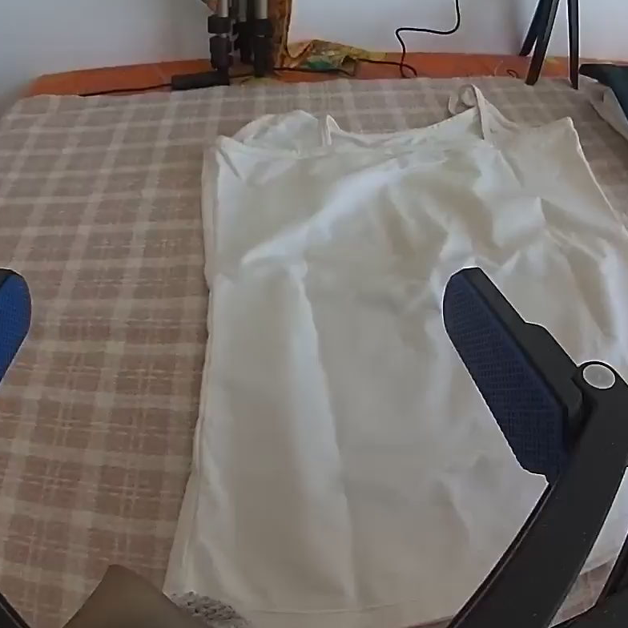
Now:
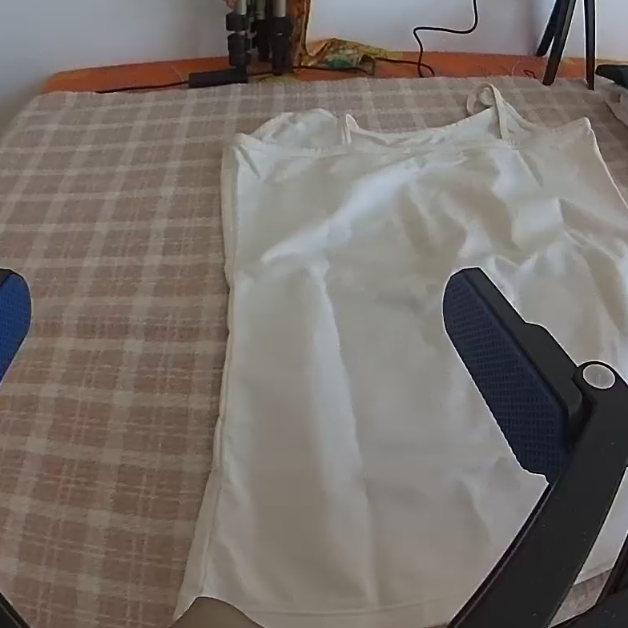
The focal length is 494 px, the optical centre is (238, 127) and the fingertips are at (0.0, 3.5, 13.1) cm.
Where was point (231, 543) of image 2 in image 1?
[211, 543]
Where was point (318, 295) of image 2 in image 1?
[297, 296]
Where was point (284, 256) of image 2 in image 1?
[264, 258]
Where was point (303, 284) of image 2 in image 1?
[282, 286]
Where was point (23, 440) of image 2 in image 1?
[8, 441]
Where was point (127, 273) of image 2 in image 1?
[109, 275]
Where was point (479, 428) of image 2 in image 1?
[459, 429]
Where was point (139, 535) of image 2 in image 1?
[122, 535]
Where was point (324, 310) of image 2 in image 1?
[302, 311]
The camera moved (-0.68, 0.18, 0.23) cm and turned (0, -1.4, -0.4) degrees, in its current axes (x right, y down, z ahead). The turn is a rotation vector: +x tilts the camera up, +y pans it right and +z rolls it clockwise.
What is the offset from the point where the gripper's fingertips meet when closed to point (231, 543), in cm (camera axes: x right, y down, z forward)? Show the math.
Match in image 1: (211, 543)
Lens distortion: too large to triangulate
Estimated depth ≈ 18.0 cm
Right of the camera ≈ -0.3 cm
Down from the camera ≈ 20.7 cm
Offset = (right, down, depth) - fingertips = (-0.3, 20.7, 18.0) - (0.0, 3.5, 13.1) = (-0.3, 17.2, 4.9) cm
If I closed now, would that point be between the fingertips? no
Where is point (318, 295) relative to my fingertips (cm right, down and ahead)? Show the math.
Match in image 1: (297, 296)
Lens distortion: too large to triangulate
Estimated depth ≈ 30.5 cm
Right of the camera ≈ 5.2 cm
Down from the camera ≈ 10.9 cm
Offset = (right, down, depth) - fingertips = (5.2, 10.9, 30.5) - (0.0, 3.5, 13.1) = (5.2, 7.4, 17.4) cm
If I closed now, would that point be between the fingertips? no
